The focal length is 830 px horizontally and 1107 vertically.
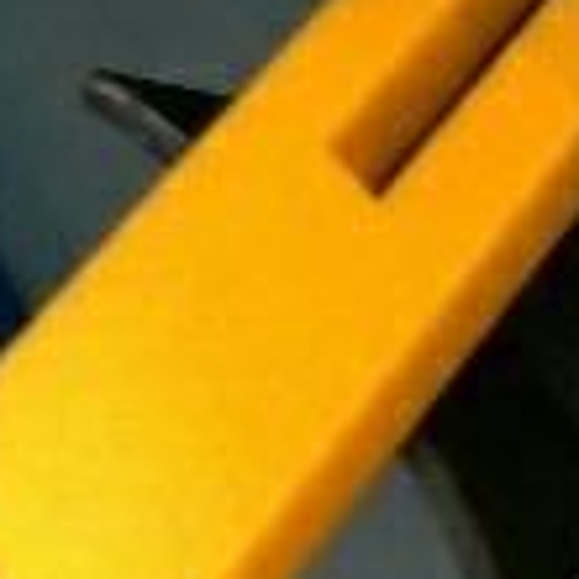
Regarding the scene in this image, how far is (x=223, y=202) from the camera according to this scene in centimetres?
14.6

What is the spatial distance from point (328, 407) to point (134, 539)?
0.106 ft

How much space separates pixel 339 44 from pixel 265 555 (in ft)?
0.228

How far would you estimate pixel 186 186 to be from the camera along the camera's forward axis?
0.150 metres

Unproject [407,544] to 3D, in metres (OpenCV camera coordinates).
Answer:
(0.031, 0.050, 0.217)

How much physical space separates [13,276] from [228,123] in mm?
208

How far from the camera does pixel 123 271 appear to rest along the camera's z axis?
14.7cm

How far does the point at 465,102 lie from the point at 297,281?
38 mm

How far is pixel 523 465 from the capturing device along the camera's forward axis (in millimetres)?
151

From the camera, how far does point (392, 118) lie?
15.1cm

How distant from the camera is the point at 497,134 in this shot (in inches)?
5.35

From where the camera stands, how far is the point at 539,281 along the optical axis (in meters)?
0.182

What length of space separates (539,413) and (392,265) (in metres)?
0.056

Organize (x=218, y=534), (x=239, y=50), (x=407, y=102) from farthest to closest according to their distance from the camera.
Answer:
1. (x=239, y=50)
2. (x=407, y=102)
3. (x=218, y=534)

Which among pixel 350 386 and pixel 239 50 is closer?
pixel 350 386

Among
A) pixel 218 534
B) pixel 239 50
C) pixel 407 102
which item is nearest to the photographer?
pixel 218 534

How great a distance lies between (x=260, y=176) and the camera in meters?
0.146

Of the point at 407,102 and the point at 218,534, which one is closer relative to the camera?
the point at 218,534

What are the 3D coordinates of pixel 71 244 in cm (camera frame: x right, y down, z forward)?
(-7.7, -1.3, 31.2)

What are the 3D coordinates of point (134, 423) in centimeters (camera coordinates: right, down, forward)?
(-2.4, 1.6, 13.6)

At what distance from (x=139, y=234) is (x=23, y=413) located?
2.9cm

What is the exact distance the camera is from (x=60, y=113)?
1.034ft
